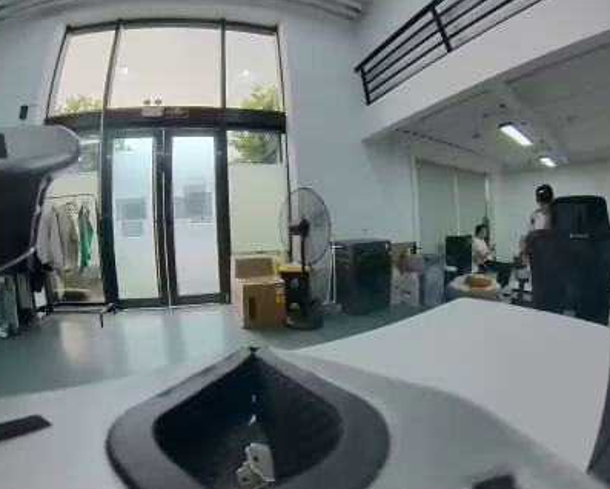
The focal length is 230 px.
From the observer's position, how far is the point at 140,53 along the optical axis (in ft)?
7.435

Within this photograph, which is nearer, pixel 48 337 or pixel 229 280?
pixel 48 337

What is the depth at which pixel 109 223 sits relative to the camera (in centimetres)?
229.7

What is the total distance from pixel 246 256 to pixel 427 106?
9.534 ft

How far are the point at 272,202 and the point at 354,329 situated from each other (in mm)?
2023

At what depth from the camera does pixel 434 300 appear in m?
3.576

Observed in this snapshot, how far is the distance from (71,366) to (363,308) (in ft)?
9.836

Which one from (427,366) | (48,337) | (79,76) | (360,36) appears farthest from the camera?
(360,36)

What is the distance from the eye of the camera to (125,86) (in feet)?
7.336

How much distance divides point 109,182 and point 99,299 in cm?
158.4

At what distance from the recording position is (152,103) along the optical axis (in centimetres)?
238.5

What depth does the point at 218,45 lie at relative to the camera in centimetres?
279.2

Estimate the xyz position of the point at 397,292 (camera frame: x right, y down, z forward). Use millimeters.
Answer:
(1254, 648, 3108)

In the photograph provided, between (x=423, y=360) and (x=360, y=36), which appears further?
(x=360, y=36)

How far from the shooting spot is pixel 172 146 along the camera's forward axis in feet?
8.578

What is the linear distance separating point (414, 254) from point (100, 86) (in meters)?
5.521

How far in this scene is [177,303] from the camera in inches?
107.88

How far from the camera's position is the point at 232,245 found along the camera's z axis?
3.071 metres

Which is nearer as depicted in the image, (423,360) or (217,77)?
(423,360)

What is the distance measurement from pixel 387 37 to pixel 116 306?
5305 millimetres

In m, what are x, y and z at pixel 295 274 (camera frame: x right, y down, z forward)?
(-0.108, 0.374, 2.881)

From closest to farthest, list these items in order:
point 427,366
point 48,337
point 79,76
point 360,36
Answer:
point 427,366 → point 48,337 → point 79,76 → point 360,36

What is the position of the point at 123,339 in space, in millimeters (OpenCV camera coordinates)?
(-1723, 970, 1730)
